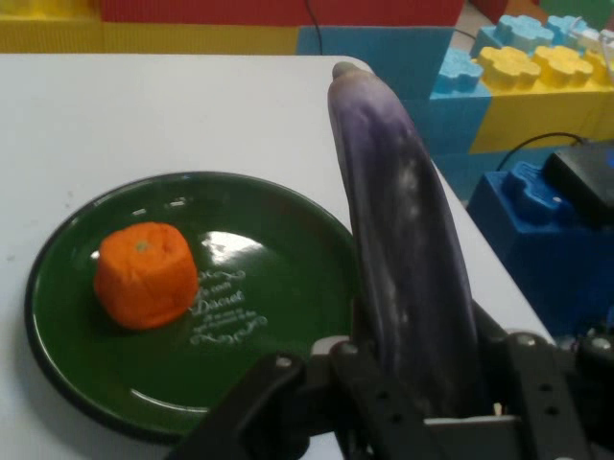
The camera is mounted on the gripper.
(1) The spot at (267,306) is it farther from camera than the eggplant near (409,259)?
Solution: Yes
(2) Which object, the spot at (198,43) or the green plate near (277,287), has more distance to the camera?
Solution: The spot at (198,43)
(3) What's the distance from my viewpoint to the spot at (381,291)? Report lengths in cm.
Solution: 16.0 cm
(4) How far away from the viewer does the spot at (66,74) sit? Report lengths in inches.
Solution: 22.3 in
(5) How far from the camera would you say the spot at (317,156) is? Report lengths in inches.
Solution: 21.6 in
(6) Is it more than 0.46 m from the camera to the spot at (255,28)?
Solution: Yes
